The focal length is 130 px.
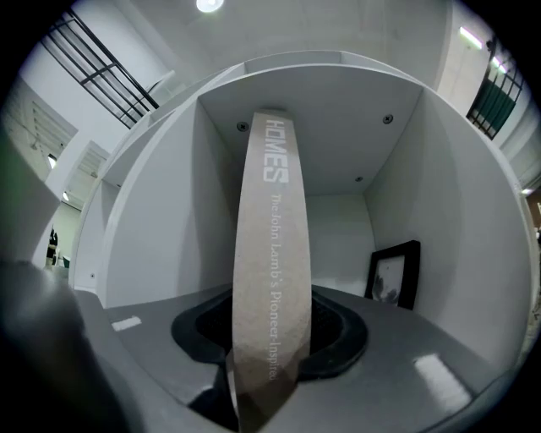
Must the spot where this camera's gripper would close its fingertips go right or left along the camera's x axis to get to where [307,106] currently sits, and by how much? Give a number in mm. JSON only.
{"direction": "right", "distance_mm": 50}

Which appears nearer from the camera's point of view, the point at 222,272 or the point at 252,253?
the point at 252,253

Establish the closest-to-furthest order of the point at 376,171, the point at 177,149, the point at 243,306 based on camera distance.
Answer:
1. the point at 243,306
2. the point at 177,149
3. the point at 376,171

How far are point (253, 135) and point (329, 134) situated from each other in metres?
0.12

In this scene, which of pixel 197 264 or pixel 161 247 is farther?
pixel 197 264

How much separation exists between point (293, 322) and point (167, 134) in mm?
165

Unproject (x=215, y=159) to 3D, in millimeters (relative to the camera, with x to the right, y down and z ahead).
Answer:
(-69, -72, 144)

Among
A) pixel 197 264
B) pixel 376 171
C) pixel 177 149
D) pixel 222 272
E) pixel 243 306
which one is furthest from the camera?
pixel 376 171

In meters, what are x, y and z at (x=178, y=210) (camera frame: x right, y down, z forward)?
(-0.077, -0.006, 0.094)

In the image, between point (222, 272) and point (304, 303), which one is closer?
point (304, 303)

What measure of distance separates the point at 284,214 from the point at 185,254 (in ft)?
0.30

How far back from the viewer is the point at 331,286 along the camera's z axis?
213mm

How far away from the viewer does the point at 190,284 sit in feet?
0.32

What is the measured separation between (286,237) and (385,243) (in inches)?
9.00

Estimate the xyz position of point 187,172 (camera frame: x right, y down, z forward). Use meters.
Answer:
(-0.077, -0.041, 0.102)

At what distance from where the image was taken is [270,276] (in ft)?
0.24

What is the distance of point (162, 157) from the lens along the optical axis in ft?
0.25

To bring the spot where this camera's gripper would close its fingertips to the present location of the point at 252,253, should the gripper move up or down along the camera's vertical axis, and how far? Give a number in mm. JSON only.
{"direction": "up", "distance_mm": 31}

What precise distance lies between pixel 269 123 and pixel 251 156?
4.5 cm

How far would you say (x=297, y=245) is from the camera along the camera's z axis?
0.08m

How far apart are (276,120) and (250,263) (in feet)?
0.43

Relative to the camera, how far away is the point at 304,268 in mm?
76

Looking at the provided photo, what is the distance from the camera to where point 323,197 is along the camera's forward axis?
0.28 m

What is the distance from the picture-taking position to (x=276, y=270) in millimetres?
75

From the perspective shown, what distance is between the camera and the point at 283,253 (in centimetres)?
7.8

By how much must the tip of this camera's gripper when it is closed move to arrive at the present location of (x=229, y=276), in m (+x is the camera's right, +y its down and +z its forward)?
(-0.048, 0.028, 0.053)

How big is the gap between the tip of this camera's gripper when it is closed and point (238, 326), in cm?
4.9
